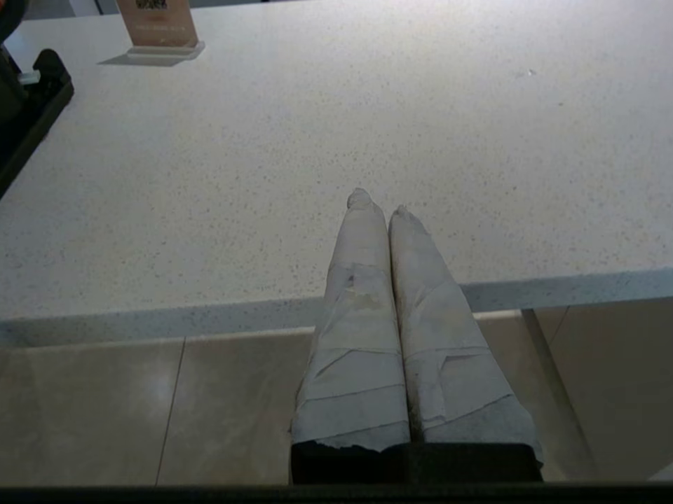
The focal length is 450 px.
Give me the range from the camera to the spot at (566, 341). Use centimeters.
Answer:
Roughly 111.4cm
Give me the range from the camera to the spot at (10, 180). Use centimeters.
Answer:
Roughly 42.6cm
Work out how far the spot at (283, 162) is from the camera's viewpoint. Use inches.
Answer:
Roughly 16.9in
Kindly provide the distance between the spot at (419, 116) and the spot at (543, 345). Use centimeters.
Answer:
Roughly 106.1cm
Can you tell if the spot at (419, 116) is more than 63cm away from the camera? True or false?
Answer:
False
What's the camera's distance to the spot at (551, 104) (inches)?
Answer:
Roughly 17.8in
